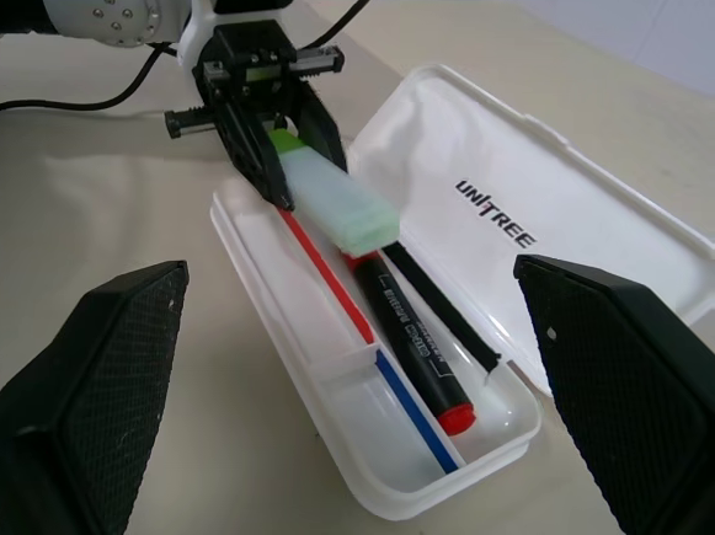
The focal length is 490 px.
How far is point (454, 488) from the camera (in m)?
0.189
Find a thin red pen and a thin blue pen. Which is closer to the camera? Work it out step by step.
Thin red pen: at (325, 267), depth ≈ 26.1 cm
Thin blue pen: at (414, 416), depth ≈ 21.0 cm
Depths: 21.0 < 26.1
Closer to the camera: thin blue pen
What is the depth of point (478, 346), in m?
0.236
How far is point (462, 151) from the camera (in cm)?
28.1
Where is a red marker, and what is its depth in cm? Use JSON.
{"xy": [420, 344], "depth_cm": 22.4}
